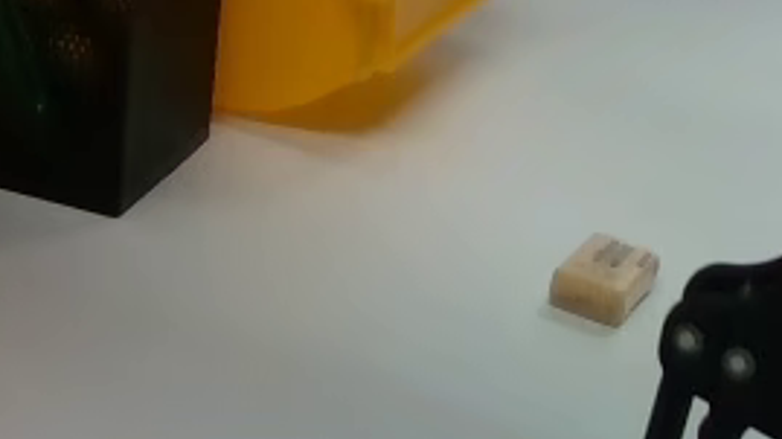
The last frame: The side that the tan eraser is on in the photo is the right.
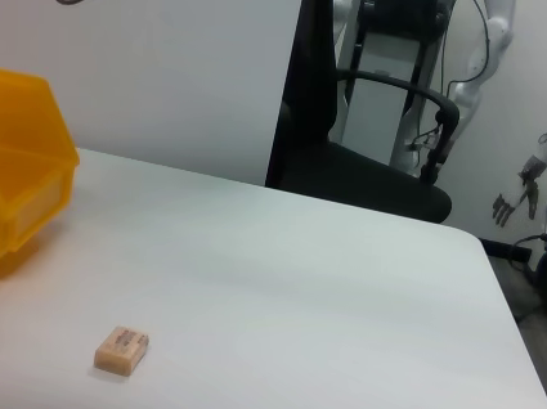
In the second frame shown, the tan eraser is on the left.
